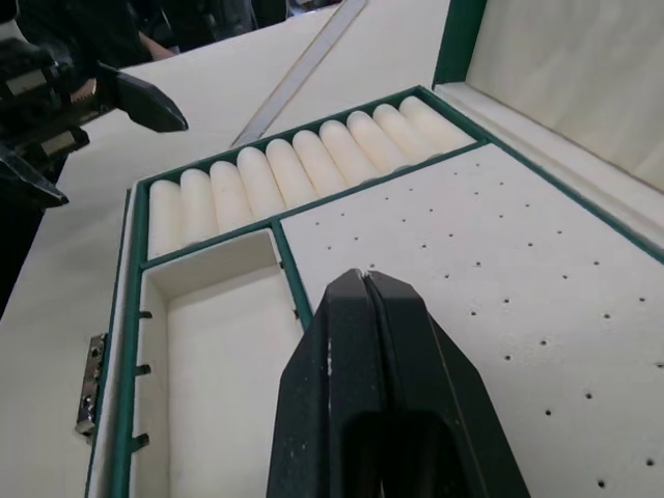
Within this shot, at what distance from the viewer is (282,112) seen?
36.8 centimetres

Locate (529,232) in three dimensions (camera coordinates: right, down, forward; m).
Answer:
(0.066, -0.006, 0.136)

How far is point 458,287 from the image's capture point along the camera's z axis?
0.12m

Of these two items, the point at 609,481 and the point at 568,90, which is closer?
the point at 609,481

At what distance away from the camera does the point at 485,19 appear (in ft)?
0.70

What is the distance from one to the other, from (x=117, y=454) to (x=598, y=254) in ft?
0.48

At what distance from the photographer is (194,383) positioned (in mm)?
145

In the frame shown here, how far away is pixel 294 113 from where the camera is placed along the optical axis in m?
0.36

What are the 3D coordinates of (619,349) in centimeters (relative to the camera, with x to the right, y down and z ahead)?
(7.5, 2.6, 10.4)

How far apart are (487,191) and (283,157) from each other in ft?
0.35

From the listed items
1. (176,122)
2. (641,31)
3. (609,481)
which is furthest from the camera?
(176,122)

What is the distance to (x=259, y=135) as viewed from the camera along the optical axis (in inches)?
13.49

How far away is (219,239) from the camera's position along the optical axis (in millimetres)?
168

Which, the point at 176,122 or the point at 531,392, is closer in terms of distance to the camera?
the point at 531,392

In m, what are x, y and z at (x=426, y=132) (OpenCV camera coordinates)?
(0.049, -0.061, 0.211)

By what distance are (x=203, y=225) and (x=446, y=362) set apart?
0.456ft

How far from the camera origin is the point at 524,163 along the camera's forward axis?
167mm

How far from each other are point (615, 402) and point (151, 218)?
182 millimetres

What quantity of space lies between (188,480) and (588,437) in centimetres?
10.9

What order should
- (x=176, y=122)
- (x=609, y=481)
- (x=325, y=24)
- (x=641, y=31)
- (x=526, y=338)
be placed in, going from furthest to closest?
(x=325, y=24)
(x=176, y=122)
(x=641, y=31)
(x=526, y=338)
(x=609, y=481)

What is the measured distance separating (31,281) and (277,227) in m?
0.18

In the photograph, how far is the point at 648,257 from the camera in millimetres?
121

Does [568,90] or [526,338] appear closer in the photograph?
[526,338]
